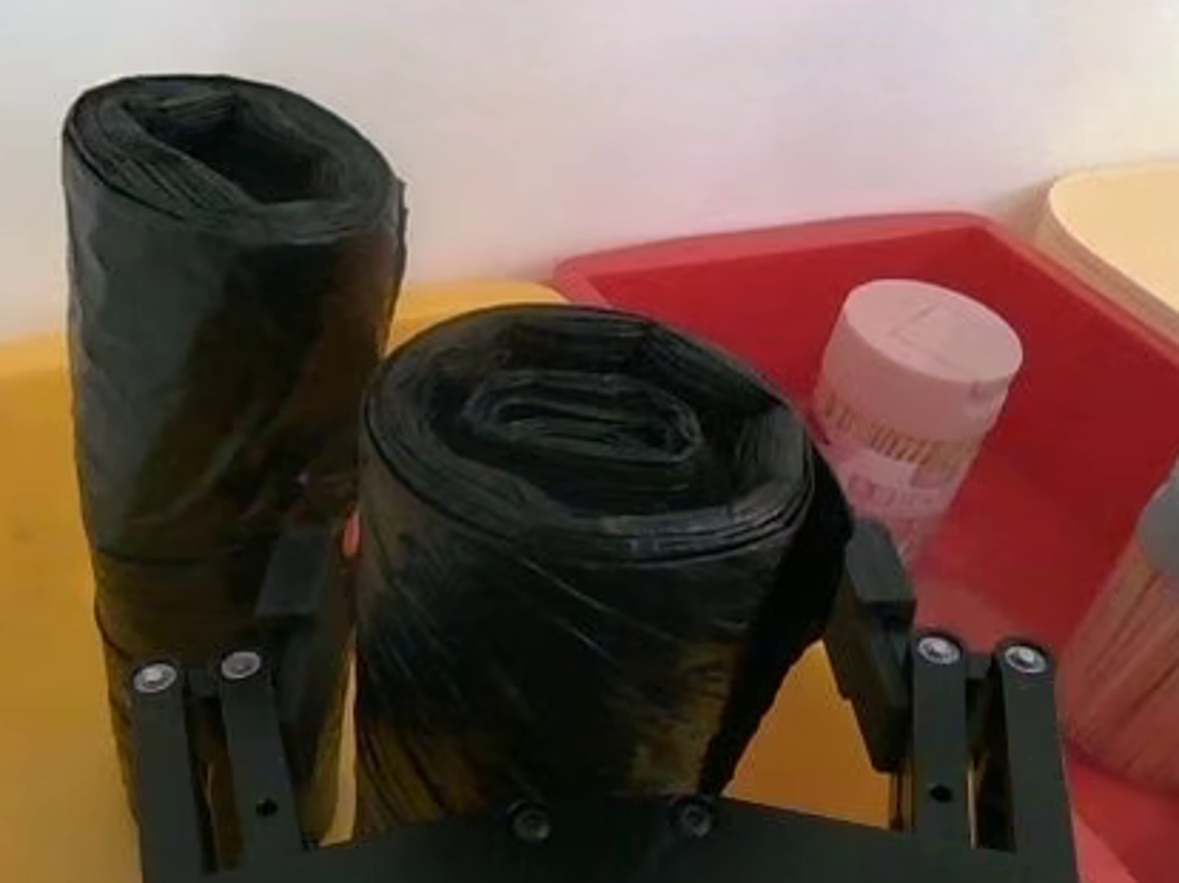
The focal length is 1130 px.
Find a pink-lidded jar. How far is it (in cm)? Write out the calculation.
Pixel: (924, 363)
Endpoints: (825, 368), (978, 450)
Size in the image = √((978 - 825)² + (450 - 368)²) = 174 px
Real size ≈ 5.0 cm
Distance = focal length × real size / size in the image = 1130 × 5.0 / 174 = 32.5 cm
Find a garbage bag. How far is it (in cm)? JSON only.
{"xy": [588, 591], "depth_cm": 13.2}
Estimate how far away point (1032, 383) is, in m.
0.41
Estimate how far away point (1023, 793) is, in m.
0.14
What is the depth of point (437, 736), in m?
0.15
